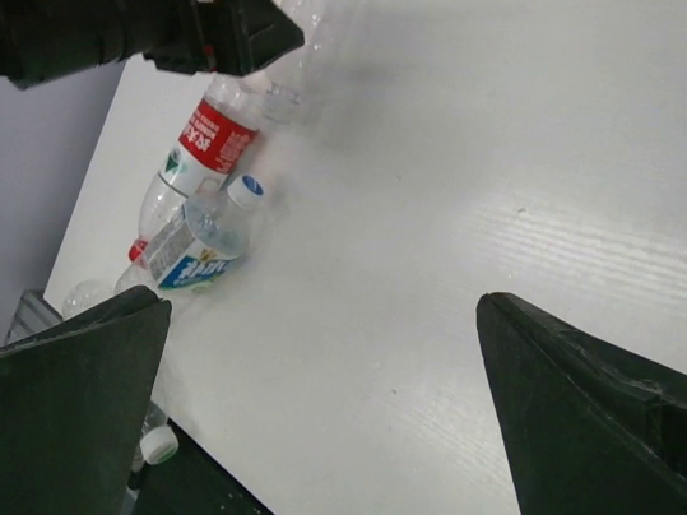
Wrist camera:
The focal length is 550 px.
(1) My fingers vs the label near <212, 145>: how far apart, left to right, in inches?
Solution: 4.4 to the left
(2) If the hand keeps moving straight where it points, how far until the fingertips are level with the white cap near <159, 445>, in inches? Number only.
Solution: 3.7
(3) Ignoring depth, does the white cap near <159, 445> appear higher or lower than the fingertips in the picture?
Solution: lower
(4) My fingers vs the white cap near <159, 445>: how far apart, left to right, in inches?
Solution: 6.3 to the left
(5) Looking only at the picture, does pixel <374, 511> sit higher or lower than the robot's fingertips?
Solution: lower
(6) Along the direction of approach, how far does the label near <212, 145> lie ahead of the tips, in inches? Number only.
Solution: 12.6
